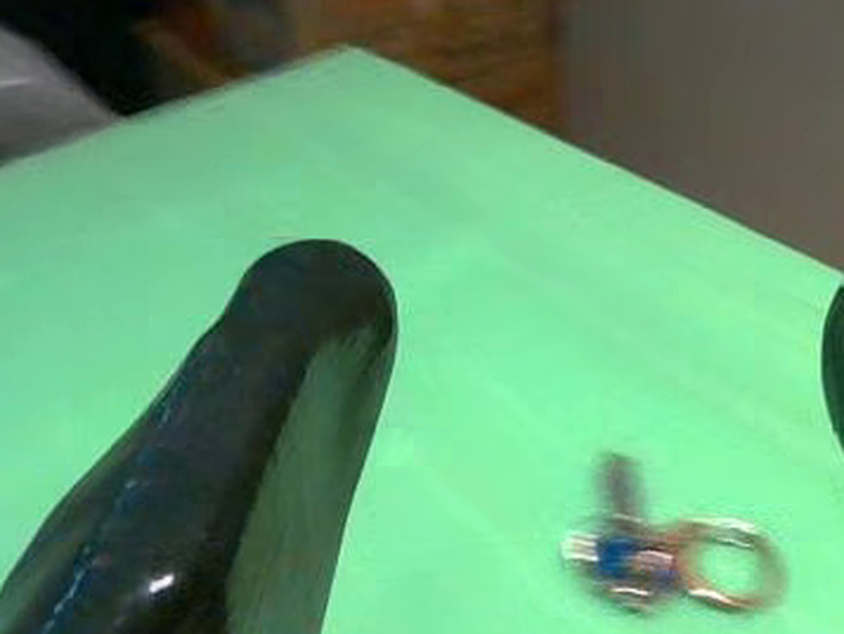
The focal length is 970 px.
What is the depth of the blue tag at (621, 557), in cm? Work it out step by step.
Real size ≈ 1.9 cm
Endpoints: (594, 554), (671, 565)
Size in the image = √((671 - 594)² + (565 - 554)²) = 78 px
Depth = focal length · real size / size in the image = 970 · 1.9 / 78 = 23.6 cm
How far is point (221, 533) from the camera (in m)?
0.059
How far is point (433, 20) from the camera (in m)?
1.003
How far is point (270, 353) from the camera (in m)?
0.075
